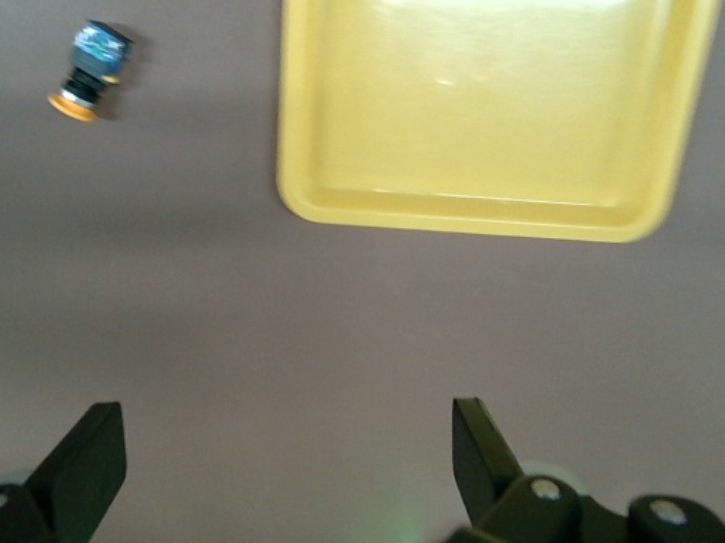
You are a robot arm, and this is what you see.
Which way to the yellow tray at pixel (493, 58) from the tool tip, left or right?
right
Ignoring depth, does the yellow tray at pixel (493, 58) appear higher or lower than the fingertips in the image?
higher
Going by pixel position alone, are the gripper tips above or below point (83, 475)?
above
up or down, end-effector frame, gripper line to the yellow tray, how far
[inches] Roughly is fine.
6 inches up
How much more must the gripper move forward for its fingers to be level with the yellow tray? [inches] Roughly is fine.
~13 inches
